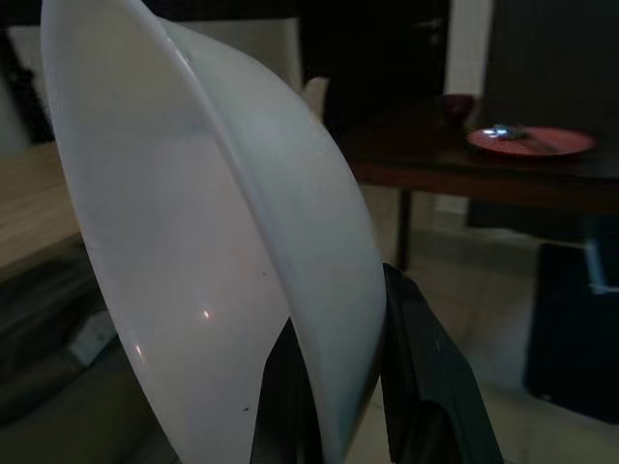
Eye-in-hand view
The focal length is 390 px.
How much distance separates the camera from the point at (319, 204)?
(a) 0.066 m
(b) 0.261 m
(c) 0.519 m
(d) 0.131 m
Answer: a
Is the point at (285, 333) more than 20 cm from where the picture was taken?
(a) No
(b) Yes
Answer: a
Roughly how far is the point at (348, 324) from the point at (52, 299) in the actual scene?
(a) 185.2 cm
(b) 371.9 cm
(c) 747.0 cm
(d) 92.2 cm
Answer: d
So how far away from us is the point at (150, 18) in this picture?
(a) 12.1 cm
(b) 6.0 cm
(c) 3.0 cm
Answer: b
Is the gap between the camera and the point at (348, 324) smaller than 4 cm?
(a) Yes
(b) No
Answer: b
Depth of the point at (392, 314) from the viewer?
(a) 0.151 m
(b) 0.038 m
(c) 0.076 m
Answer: c
